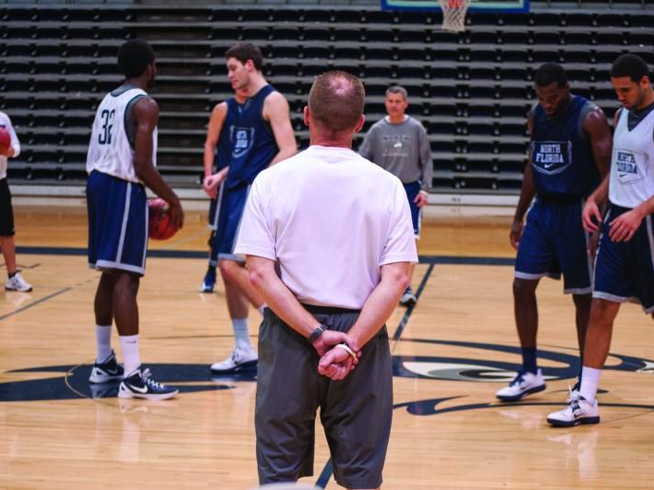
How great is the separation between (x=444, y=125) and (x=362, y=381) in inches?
872

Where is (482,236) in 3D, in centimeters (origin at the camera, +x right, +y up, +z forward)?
(176, 9, 2099)

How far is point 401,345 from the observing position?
11324 millimetres

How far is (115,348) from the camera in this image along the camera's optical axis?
11.1m

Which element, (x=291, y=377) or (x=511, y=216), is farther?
(x=511, y=216)

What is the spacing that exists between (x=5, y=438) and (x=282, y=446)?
134 inches

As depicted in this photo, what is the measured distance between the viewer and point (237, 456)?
24.4ft

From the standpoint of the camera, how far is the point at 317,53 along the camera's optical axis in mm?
27274

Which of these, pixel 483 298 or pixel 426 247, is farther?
pixel 426 247

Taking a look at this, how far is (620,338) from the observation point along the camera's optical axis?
1193 cm

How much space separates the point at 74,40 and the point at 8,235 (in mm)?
14305

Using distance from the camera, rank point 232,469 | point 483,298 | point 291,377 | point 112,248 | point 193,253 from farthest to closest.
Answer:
point 193,253 > point 483,298 > point 112,248 > point 232,469 > point 291,377

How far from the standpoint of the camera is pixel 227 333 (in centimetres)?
1186

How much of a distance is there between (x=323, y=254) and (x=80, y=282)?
10.8 m

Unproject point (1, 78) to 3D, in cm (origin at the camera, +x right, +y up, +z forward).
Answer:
(-481, 246, 2748)

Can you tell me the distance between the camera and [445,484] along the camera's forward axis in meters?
6.89

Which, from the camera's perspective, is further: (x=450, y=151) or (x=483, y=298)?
(x=450, y=151)

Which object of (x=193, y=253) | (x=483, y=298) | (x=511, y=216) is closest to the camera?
(x=483, y=298)

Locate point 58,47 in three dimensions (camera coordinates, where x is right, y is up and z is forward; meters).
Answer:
(-4.07, 3.00, 28.21)

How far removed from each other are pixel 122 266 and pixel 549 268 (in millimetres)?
2056

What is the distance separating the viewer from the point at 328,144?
4.59 m

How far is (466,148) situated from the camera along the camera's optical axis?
26536 mm

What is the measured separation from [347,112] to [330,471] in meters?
2.90
